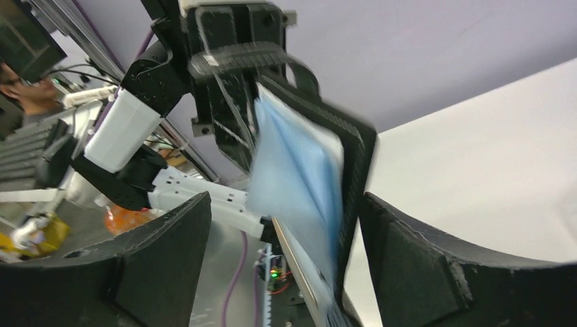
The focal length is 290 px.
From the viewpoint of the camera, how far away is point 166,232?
9.3 cm

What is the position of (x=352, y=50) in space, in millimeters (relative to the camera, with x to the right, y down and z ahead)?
(141, -246, 634)

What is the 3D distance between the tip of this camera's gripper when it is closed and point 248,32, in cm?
11.2

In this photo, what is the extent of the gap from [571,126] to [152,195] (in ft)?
2.350

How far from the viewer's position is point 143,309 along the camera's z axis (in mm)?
78

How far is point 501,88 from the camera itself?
63.8cm

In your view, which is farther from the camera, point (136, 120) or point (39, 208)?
point (39, 208)

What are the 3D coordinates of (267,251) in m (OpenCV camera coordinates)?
(-0.041, 0.185, 0.624)

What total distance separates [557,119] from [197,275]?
0.676 metres

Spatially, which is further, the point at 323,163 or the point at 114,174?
the point at 114,174

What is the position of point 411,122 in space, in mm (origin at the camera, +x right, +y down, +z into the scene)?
(295, -100, 697)

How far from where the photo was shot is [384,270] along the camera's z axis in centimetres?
10.8

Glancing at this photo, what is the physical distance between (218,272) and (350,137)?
628mm

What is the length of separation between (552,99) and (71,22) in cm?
94.0

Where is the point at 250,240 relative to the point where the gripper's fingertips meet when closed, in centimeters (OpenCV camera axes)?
(-8.1, 15.7, 52.0)

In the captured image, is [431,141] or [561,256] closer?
[561,256]

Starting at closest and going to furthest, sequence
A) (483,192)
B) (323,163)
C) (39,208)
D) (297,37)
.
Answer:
(323,163)
(483,192)
(297,37)
(39,208)

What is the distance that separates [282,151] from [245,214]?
0.365 metres

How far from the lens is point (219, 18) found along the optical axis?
0.580 ft

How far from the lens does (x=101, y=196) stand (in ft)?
2.338

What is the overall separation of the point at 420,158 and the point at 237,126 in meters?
0.510

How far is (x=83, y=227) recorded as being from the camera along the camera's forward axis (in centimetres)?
294.3

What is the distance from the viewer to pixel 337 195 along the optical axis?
0.106 m

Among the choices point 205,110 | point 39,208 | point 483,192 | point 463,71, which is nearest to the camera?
point 205,110

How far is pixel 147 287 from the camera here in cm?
7.9

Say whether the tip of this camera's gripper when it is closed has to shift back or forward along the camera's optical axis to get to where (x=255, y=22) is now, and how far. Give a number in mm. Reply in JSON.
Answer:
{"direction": "forward", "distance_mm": 34}

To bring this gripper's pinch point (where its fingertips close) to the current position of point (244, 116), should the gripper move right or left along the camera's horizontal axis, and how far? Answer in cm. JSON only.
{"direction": "left", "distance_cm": 2.5}
